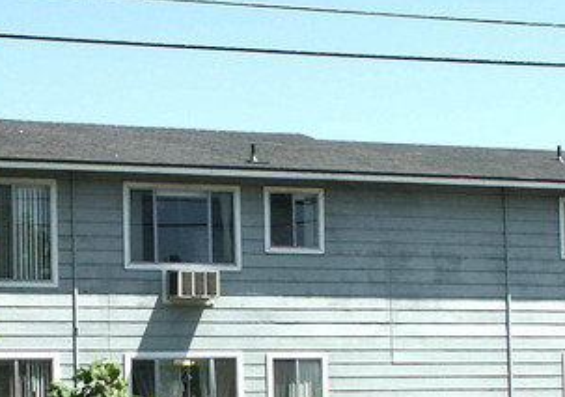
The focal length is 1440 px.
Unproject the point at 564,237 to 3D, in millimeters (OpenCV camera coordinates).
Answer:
(5459, 767, 28157)

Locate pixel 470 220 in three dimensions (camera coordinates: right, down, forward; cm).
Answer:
(358, 43, 2755)

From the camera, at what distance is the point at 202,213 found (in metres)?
25.7

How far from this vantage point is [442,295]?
2714 centimetres

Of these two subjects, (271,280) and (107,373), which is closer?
(107,373)

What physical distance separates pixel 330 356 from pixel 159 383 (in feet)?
10.7

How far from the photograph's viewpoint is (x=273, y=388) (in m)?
25.7

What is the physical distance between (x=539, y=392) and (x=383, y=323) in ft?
11.4

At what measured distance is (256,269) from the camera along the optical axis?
84.9 feet

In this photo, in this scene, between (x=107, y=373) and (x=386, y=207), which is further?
(x=386, y=207)

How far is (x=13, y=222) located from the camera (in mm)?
24383

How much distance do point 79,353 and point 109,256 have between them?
1765mm

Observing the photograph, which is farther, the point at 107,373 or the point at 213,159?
the point at 213,159

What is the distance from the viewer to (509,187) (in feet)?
90.4

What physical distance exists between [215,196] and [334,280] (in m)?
2.72

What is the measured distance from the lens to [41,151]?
80.7ft

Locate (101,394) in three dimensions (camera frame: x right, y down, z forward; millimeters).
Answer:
(-2742, 2968, 21616)

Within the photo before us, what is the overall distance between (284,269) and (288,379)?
199cm

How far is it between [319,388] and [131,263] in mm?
4188

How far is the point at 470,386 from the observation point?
2710 cm

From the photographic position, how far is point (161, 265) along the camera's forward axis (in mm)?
25155
